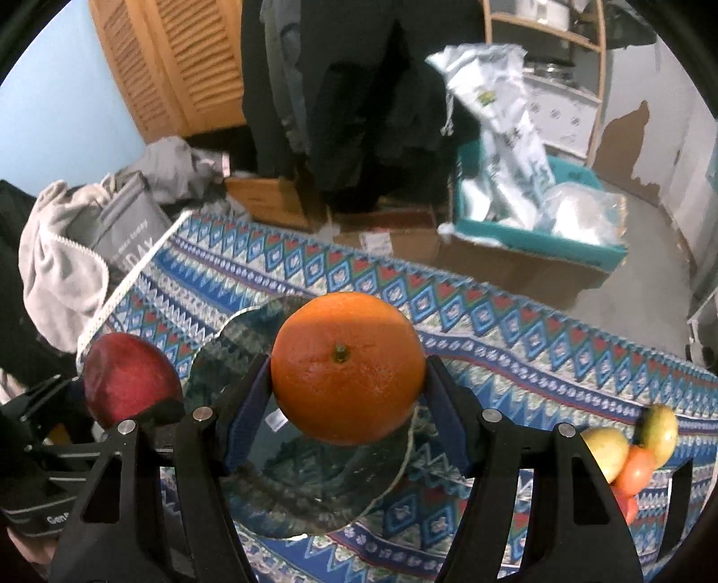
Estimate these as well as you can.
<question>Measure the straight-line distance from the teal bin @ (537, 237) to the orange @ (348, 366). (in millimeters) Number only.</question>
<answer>428</answer>
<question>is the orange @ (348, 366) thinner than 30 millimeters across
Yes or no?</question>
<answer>No</answer>
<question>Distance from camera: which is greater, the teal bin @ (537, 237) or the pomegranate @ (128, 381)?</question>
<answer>teal bin</answer>
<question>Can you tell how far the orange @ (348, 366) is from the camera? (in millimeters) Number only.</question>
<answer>88</answer>
